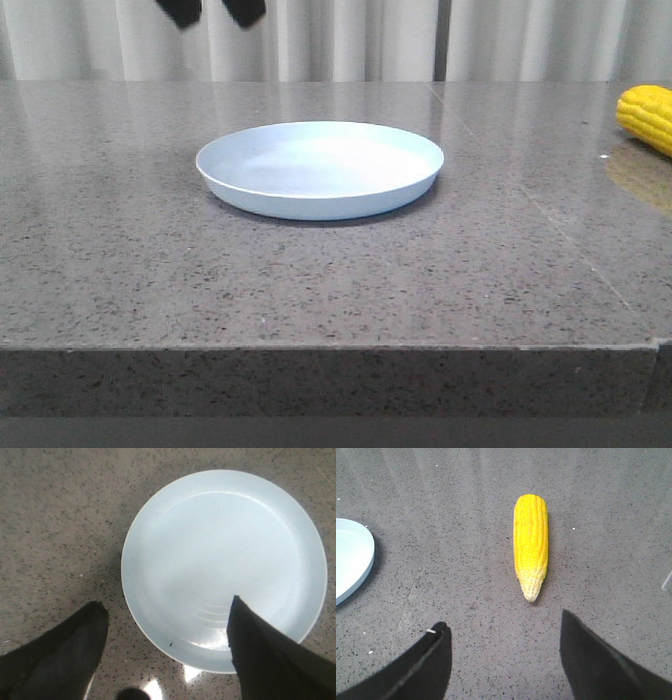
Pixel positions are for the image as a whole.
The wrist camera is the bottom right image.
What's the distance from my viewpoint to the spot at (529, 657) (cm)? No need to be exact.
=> Roughly 28 cm from the viewpoint.
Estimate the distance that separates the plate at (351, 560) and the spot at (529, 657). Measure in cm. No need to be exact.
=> I'd say 28 cm.
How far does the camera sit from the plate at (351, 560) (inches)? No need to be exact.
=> Somewhere near 15 in.
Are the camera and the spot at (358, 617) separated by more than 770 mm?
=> No
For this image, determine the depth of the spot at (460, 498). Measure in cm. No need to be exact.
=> I'd estimate 47 cm.
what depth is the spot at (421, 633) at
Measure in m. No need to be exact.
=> The depth is 0.30 m.
